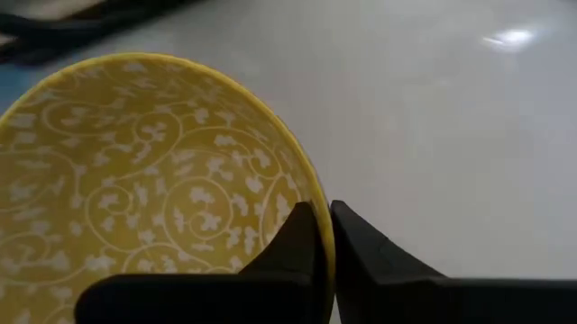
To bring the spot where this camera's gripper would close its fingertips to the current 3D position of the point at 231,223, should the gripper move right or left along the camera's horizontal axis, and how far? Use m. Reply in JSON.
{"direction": "left", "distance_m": 0.038}

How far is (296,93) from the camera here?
0.841 feet

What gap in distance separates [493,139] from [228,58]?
9.52 inches

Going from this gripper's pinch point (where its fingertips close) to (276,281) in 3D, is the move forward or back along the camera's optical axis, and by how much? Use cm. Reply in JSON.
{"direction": "back", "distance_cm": 7.4}

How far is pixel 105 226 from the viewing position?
13.9 centimetres

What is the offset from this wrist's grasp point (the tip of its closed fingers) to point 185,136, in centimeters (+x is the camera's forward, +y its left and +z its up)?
(2.8, 5.9, 3.1)

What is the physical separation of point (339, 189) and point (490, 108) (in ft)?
0.417

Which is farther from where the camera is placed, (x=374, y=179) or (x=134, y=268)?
(x=374, y=179)

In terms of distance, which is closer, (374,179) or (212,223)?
(212,223)

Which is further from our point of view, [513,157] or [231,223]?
[513,157]

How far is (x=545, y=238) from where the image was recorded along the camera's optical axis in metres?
0.168

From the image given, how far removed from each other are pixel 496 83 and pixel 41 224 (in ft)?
0.969

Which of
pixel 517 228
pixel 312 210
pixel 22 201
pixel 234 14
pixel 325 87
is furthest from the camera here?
pixel 234 14

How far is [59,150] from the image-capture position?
0.413 feet

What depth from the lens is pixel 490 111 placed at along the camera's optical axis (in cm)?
21.2

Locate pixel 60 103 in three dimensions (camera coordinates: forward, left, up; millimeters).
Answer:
(114, 90, 24)

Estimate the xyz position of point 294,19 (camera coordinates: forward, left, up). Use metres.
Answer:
(0.304, -0.005, 0.150)

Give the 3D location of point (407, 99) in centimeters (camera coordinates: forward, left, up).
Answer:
(23.1, -9.3, 5.1)

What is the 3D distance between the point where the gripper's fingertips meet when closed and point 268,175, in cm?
3.2

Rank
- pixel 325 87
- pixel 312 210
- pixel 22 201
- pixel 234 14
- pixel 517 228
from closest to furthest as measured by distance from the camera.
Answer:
1. pixel 312 210
2. pixel 22 201
3. pixel 517 228
4. pixel 325 87
5. pixel 234 14

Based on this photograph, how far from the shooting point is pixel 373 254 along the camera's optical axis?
6.6 cm

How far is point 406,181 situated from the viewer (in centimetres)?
20.0

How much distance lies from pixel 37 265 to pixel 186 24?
0.298 m

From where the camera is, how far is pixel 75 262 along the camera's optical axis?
5.18 inches

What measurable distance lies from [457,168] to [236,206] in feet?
0.497

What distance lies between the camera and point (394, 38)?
0.264 m

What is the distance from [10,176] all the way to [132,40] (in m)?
0.285
